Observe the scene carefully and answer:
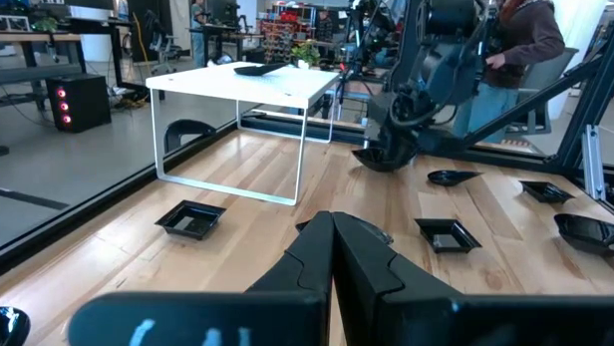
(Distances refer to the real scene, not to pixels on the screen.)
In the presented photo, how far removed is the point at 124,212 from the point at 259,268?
20.6cm

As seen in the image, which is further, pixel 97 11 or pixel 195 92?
pixel 97 11

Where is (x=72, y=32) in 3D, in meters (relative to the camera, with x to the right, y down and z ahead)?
(-2.413, -1.445, 3.277)

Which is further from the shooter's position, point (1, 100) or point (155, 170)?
point (1, 100)

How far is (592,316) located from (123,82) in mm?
4634

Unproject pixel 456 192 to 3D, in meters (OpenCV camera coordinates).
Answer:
(0.259, 0.035, 0.559)

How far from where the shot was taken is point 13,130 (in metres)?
3.00

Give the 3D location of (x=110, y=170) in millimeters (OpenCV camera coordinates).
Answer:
(-1492, -23, 2426)

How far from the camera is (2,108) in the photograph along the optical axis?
354.2cm

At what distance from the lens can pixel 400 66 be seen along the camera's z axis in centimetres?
65.7

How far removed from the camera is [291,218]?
43.8 centimetres

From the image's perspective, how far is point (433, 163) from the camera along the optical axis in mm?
680

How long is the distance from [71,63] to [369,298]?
171.72 inches

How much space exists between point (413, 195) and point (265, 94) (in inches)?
11.45

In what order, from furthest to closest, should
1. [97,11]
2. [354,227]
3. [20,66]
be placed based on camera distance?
[97,11]
[20,66]
[354,227]

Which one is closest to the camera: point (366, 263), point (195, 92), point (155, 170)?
point (366, 263)

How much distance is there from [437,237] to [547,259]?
13.5 centimetres

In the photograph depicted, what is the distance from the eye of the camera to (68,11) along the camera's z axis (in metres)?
3.23

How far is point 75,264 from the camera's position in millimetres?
323

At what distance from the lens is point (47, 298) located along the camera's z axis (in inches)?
11.10

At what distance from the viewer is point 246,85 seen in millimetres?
471

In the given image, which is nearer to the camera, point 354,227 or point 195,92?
point 354,227

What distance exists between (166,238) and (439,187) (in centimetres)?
44.6
